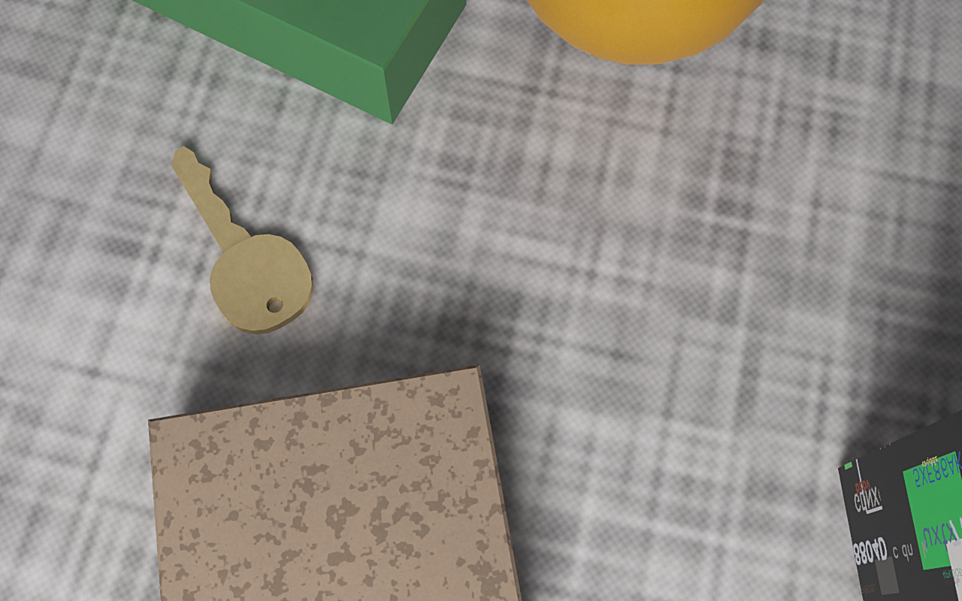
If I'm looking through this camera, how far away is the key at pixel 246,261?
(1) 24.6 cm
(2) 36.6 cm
1
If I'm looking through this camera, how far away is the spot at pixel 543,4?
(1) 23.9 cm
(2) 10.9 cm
1
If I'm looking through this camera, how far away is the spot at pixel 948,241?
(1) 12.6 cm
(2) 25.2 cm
2
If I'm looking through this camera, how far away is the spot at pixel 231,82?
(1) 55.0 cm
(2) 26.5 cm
2
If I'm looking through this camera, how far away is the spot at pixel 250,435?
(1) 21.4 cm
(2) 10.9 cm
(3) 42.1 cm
1
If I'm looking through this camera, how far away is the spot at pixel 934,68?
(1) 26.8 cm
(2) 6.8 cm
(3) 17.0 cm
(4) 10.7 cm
1
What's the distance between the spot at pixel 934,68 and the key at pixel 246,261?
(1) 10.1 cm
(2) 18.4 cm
2
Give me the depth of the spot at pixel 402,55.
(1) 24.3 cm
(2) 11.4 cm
1
